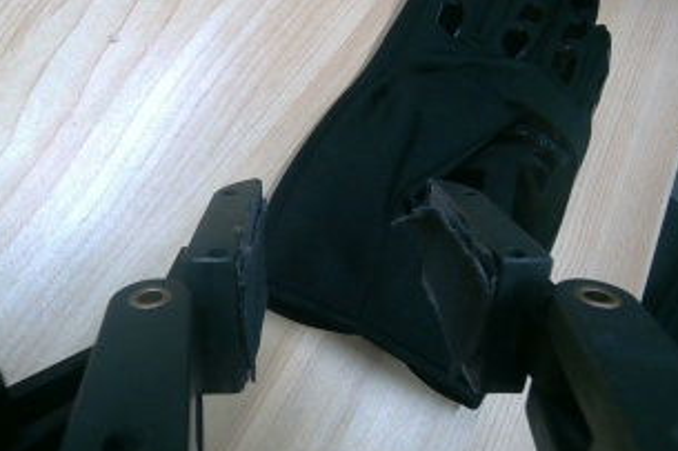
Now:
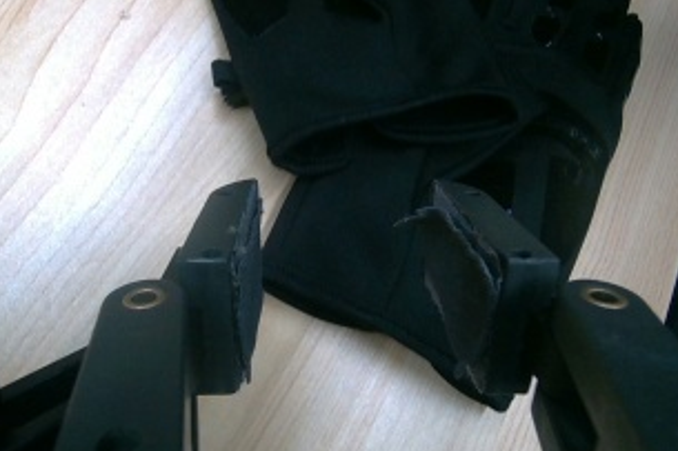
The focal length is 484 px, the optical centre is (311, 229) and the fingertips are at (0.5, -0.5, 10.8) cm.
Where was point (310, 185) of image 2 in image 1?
[289, 194]
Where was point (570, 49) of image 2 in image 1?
[539, 61]
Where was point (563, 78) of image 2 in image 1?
[532, 89]
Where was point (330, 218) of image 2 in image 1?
[307, 226]
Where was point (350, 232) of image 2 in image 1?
[326, 238]
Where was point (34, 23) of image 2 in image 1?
[27, 48]
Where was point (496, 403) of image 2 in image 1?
[469, 401]
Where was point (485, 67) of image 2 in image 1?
[457, 78]
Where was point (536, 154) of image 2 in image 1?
[505, 161]
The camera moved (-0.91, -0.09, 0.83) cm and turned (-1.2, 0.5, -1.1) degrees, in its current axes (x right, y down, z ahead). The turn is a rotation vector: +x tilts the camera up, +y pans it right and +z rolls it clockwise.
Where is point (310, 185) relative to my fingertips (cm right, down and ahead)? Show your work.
Match in image 1: (289, 194)
Lens distortion: small
Corrected for the turn = (289, 194) rotated by (1.2, -0.5, 1.1) degrees = (285, 183)
Shift in x = 285 − 310 = -25 px
Pixels from centre = 285 − 311 = -26 px
Depth = (focal length × move right − pixels from centre × move ahead) ÷ shift = (484 × (-0.91) − (-26) × 0.83) ÷ (-25) = (-440.44 − (-21.58)) ÷ (-25) = -418.86 ÷ (-25) = 16.8 cm
Right of the camera = (x − centre x) × depth ÷ focal length = (310 − 311) × 16.8 ÷ 484 = 0.0 cm
Down from the camera = (y − centre y) × depth ÷ focal length = (185 − 229) × 16.8 ÷ 484 = -1.5 cm
Offset = (right, down, depth) − fingertips = (0.0, -1.5, 16.8) − (0.5, -0.5, 10.8) = (-0.5, -1.0, 6.0) cm
Between the fingers? no
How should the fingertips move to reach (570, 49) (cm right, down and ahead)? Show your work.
Match in image 1: (539, 61)
Lens distortion: small
Corrected for the turn = (539, 61) rotated by (1.2, -0.5, 1.1) degrees = (539, 55)
Shift in x = 539 − 570 = -31 px
Pixels from centre = 539 − 311 = 228 px
Depth = (focal length × move right − pixels from centre × move ahead) ÷ shift = (484 × (-0.91) − 228 × 0.83) ÷ (-31) = (-440.44 − 189.24) ÷ (-31) = -629.68 ÷ (-31) = 20.3 cm
Right of the camera = (x − centre x) × depth ÷ focal length = (570 − 311) × 20.3 ÷ 484 = 10.9 cm
Down from the camera = (y − centre y) × depth ÷ focal length = (49 − 229) × 20.3 ÷ 484 = -7.5 cm
Offset = (right, down, depth) − fingertips = (10.9, -7.5, 20.3) − (0.5, -0.5, 10.8) = (10.4, -7.0, 9.5) cm
Between the fingers? no
